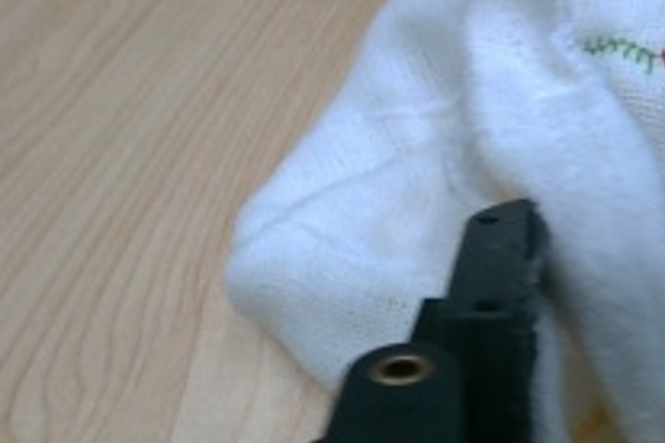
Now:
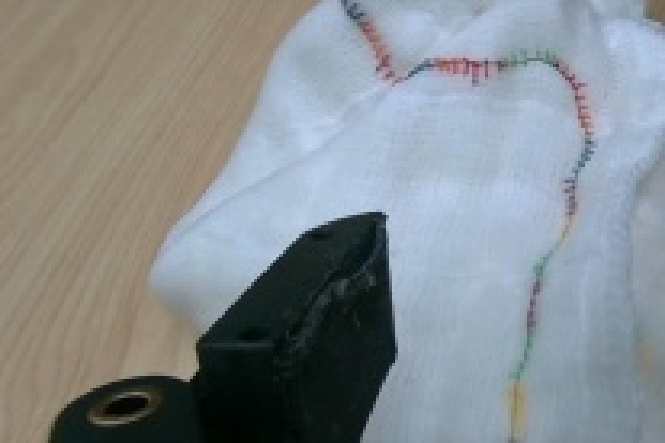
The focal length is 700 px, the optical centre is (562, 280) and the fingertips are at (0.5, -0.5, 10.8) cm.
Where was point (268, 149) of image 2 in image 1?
[371, 131]
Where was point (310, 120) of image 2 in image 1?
[420, 102]
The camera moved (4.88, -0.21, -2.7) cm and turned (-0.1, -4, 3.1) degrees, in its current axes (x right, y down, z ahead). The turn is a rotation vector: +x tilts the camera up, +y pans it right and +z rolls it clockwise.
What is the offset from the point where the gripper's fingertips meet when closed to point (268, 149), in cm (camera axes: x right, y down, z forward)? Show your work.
Same point in image 1: (371, 131)
Lens distortion: small
With the camera's turn undone = (371, 131) rotated by (0.1, 4, -3.1) degrees = (415, 141)
Disparity in x = 415 − 268 = 147 px
Pixels from centre = 415 − 562 = -147 px
Depth = (focal length × move right − pixels from centre × move ahead) ÷ disparity = (700 × 4.88 − (-147) × (-2.7)) ÷ 147 = (3416 − 396.9) ÷ 147 = 3019.1 ÷ 147 = 20.5 cm
Right of the camera = (x − centre x) × depth ÷ focal length = (268 − 562) × 20.5 ÷ 700 = -8.6 cm
Down from the camera = (y − centre y) × depth ÷ focal length = (149 − 280) × 20.5 ÷ 700 = -3.8 cm
Offset = (right, down, depth) − fingertips = (-8.6, -3.8, 20.5) − (0.5, -0.5, 10.8) = (-9.1, -3.3, 9.7) cm
If I closed now, would that point be between the fingertips? no
